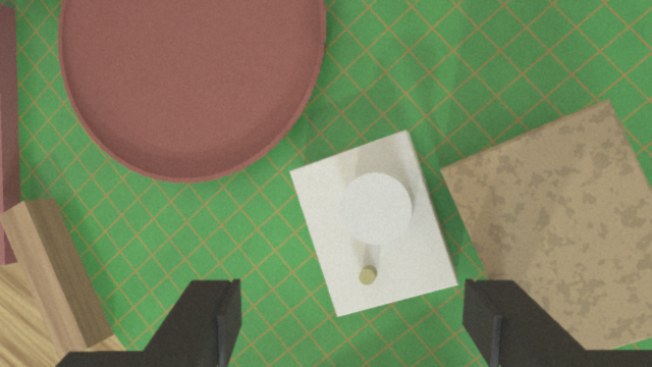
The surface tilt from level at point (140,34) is 0 degrees.
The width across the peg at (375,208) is 1.0 in.
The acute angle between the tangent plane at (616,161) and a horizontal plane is 0 degrees.
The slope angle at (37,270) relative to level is 0 degrees.
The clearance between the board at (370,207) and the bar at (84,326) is 4.7 in.
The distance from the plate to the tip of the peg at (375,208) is 0.9 in.
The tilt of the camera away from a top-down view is 14 degrees.
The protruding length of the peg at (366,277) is 0.3 in.
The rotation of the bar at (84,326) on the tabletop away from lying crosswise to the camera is 64 degrees.
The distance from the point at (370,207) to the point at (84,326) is 6.1 in.
